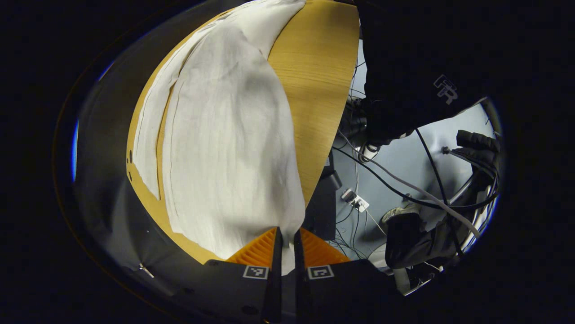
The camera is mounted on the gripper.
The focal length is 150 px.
Do you think the wooden table at [314, 90] or the trousers at [224, 135] is closer to the camera? Answer: the wooden table
Would you say pixel [364, 249] is behind pixel [334, 184], depth-wise, from the camera's view? (Y/N) Answer: Y
quick q: pixel [289, 132] under 7.6 centimetres from the cam? (Y/N) Answer: N
Check whether the distance from the camera to pixel [174, 168] is below 40 centimetres. (Y/N) Answer: Y
